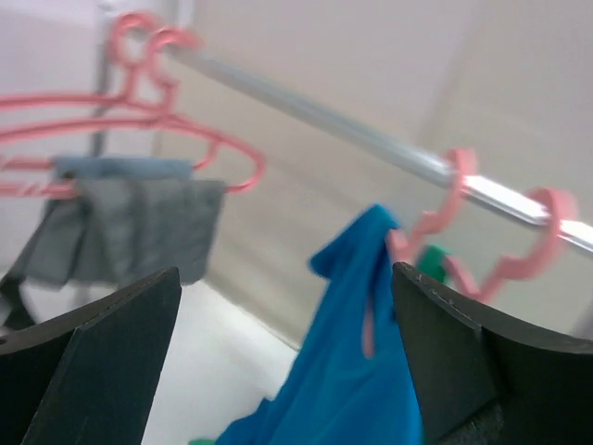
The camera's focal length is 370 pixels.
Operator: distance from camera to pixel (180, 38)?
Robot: 43.4 centimeters.
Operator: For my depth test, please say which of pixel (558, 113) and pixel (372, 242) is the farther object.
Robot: Pixel (558, 113) is further away.
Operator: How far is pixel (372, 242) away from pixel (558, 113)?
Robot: Close to 40.2 centimeters.
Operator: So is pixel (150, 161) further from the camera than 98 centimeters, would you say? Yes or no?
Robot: no
